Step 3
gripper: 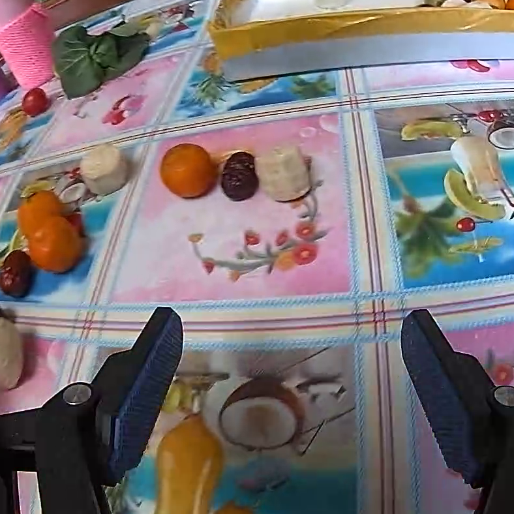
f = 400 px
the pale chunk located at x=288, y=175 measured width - 26 mm.
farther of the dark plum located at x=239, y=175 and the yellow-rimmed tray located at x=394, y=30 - The yellow-rimmed tray.
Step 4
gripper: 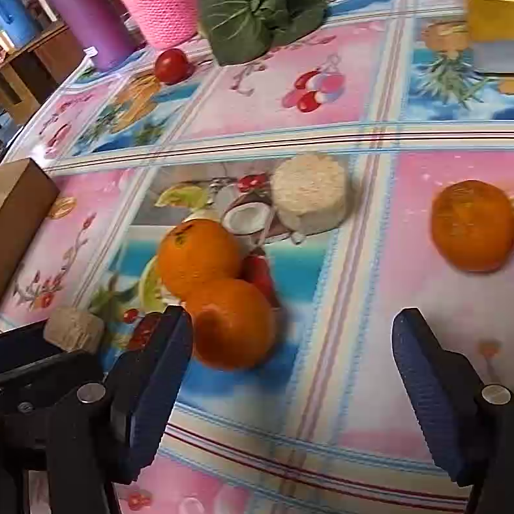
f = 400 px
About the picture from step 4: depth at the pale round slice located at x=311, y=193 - 156 mm.
